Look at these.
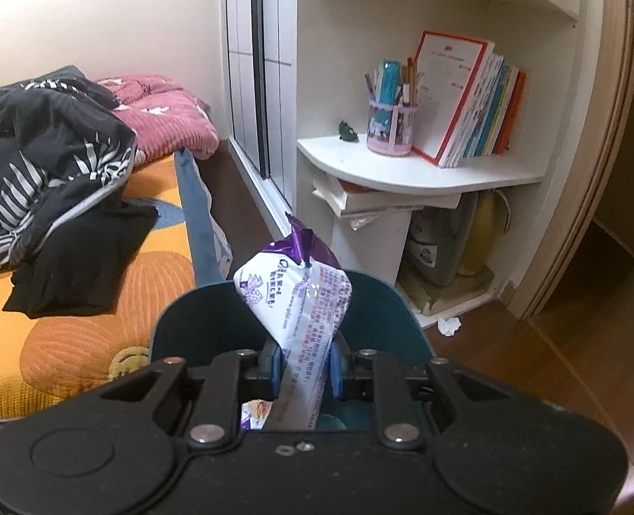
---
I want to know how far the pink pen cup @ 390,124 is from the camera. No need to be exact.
About 56 centimetres
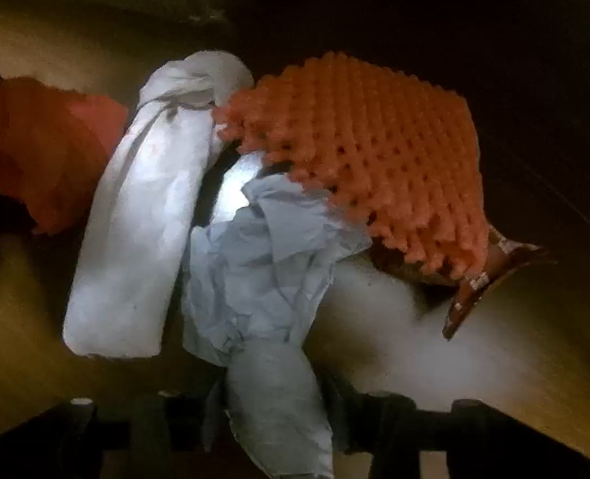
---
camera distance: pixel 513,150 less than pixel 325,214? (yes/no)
No
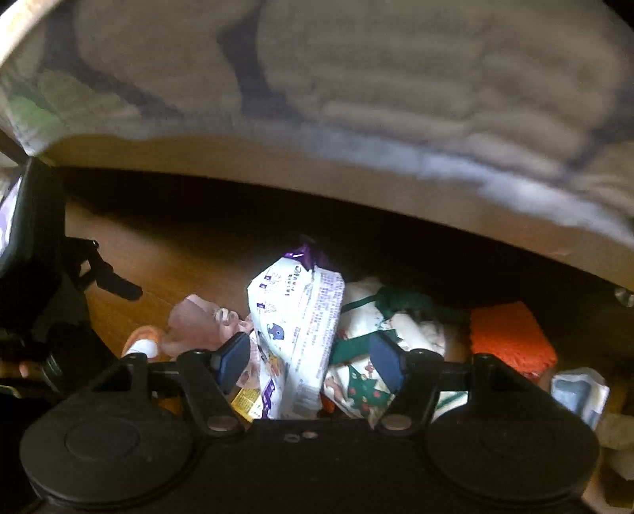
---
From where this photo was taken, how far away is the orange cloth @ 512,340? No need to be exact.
About 23 centimetres
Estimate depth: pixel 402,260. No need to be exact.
About 35 centimetres
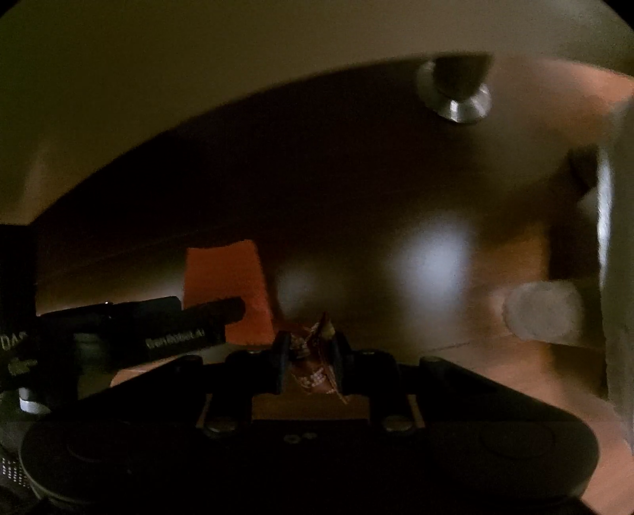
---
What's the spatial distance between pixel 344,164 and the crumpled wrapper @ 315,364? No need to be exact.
About 19 centimetres
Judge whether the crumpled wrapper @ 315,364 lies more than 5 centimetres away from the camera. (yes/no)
Yes
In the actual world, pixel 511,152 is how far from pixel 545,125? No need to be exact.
About 7 centimetres
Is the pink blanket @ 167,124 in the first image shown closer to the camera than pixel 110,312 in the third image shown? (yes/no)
No
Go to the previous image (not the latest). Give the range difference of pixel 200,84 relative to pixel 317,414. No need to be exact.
About -12 centimetres
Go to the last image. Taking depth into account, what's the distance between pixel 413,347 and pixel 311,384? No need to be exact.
About 14 centimetres
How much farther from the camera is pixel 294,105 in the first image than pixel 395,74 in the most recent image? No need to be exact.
37 centimetres
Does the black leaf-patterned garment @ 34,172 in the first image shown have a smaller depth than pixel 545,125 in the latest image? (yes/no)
No
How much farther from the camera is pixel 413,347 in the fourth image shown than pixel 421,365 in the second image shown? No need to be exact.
5 centimetres
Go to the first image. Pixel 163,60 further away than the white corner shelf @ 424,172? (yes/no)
Yes
